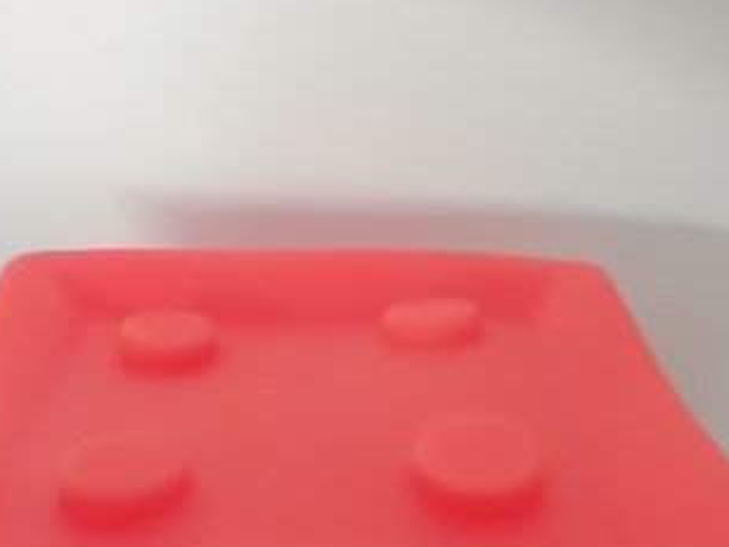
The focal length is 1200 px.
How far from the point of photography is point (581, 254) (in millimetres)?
126

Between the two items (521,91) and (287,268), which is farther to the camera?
(521,91)

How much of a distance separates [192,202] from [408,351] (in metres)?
0.044

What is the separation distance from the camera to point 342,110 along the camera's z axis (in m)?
0.121

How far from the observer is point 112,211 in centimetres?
12.4

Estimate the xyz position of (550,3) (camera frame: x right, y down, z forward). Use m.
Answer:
(0.018, -0.027, 0.118)

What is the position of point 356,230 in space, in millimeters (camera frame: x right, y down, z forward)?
(-1, -4, 125)

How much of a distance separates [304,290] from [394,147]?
3.3cm

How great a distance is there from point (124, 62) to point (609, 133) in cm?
4.9

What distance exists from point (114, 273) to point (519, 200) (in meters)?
0.047

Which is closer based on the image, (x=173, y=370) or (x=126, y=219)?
(x=173, y=370)

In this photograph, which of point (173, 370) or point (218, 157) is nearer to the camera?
point (173, 370)

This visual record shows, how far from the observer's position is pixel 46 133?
0.121m

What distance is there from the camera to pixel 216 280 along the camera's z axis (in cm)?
9.4

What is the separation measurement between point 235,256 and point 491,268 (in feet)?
0.068

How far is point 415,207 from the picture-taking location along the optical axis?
0.407ft

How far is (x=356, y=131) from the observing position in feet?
0.399

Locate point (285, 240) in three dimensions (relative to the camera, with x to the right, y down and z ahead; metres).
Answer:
(-0.008, -0.003, 0.125)

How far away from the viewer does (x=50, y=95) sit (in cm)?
12.0

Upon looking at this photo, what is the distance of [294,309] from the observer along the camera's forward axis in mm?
93
